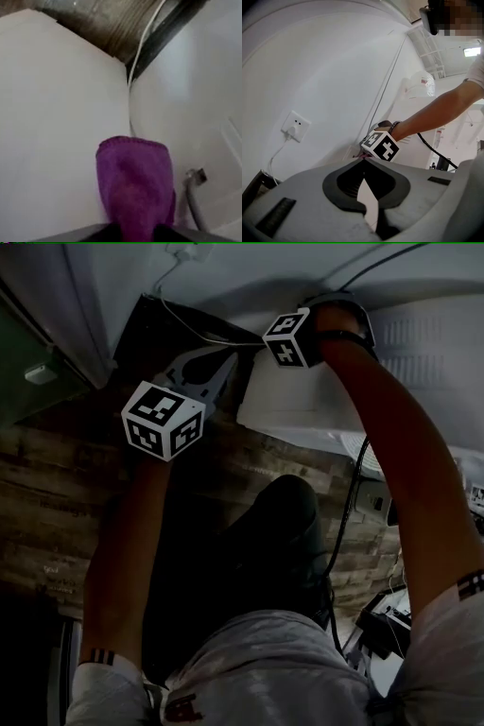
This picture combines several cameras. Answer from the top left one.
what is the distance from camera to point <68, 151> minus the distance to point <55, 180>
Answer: ~2.9 centimeters
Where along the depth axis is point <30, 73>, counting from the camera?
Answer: ~20.4 centimeters
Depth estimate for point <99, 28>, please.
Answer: ~38.8 centimeters
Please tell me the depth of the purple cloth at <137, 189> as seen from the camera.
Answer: ~10.0 centimeters
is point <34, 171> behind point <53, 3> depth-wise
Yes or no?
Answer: No
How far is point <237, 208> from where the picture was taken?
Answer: ~8.4 centimeters
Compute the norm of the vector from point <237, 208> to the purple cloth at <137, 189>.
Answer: ~6.6 centimeters
